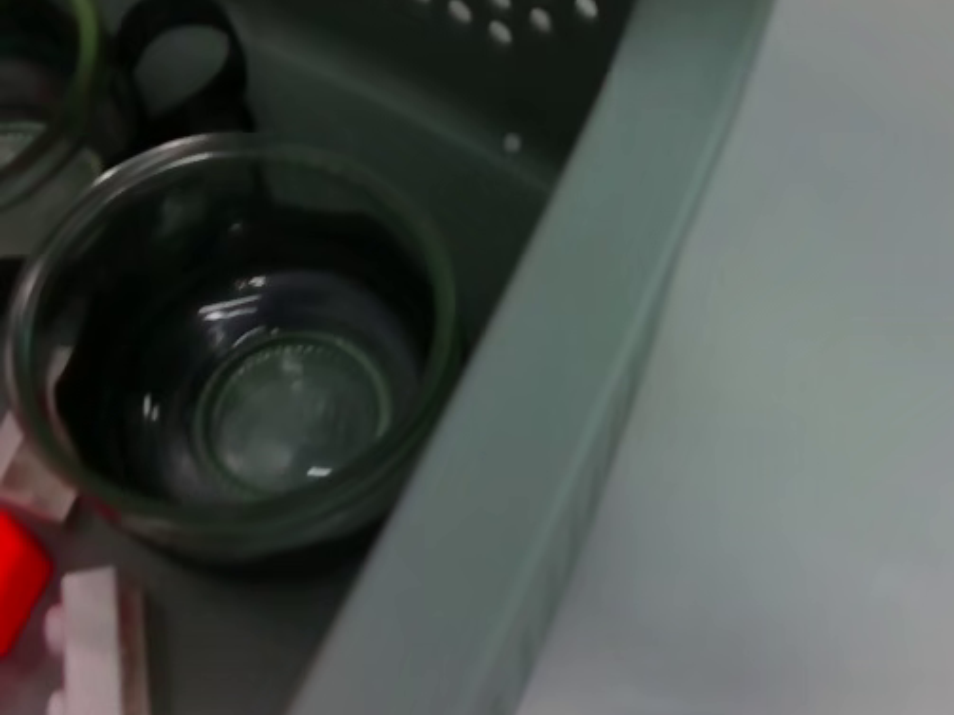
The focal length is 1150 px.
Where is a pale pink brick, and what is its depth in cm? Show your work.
Position in the image: (97, 660)
Endpoints: (63, 660), (146, 660)
Apparent size = 146 - 63 = 83 px
Real size ≈ 1.5 cm
Distance from the camera = focal length × real size / apparent size = 1150 × 1.5 / 83 = 20.8 cm
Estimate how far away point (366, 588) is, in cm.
7.5
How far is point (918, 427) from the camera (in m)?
0.248
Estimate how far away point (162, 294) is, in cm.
22.5
